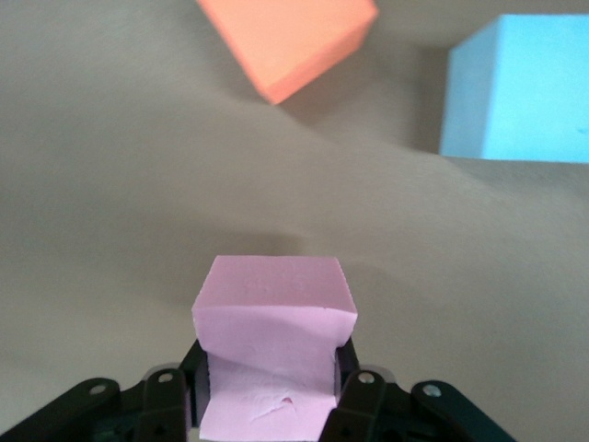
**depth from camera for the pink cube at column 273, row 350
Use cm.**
13.6

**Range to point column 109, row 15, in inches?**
8.3

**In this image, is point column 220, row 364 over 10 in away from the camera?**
nope

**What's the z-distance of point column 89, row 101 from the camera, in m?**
0.222

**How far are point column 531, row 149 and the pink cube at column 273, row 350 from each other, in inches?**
5.6

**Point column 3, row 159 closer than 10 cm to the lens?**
nope

